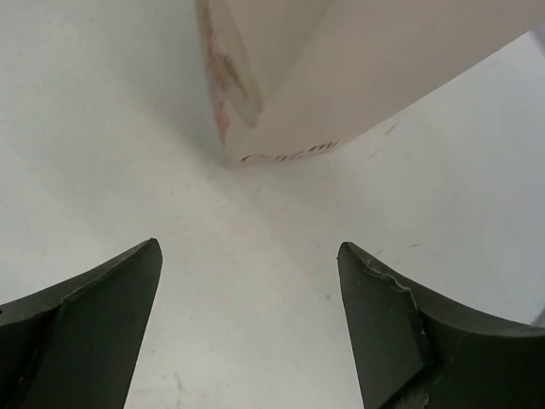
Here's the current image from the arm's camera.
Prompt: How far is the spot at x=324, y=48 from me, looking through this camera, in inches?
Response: 5.2

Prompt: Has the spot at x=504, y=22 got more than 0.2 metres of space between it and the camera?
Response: no

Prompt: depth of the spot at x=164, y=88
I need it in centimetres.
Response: 34.9

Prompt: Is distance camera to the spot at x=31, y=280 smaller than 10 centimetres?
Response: no

